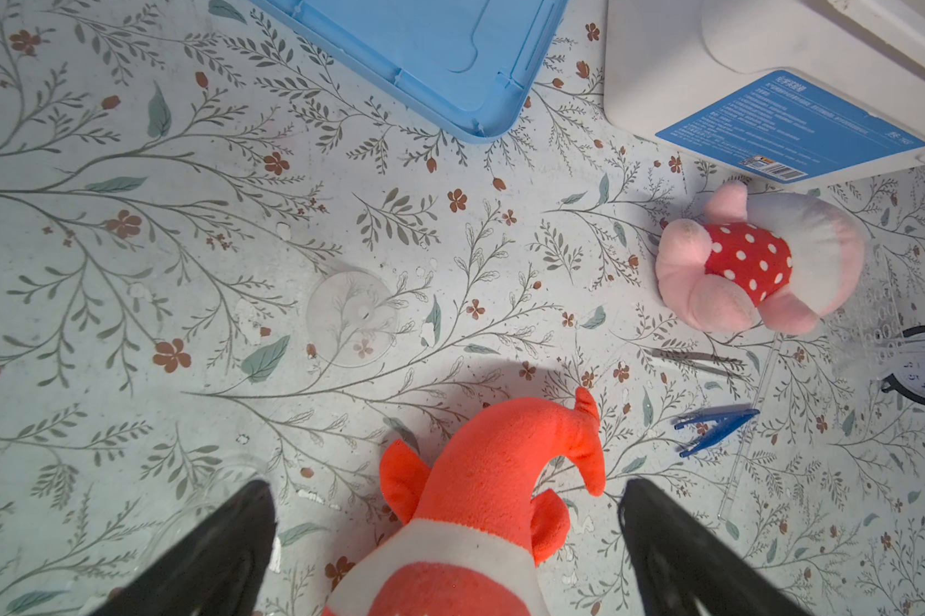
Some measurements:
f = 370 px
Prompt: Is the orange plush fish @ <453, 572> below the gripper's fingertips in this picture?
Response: Yes.

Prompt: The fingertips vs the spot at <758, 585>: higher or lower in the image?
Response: Higher.

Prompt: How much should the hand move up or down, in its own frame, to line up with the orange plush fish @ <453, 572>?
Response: Down by 11.1 centimetres.

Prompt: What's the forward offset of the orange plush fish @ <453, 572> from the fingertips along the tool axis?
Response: About 4.4 centimetres.

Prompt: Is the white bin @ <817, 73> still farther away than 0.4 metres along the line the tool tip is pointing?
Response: No.

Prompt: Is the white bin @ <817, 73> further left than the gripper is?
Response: No.

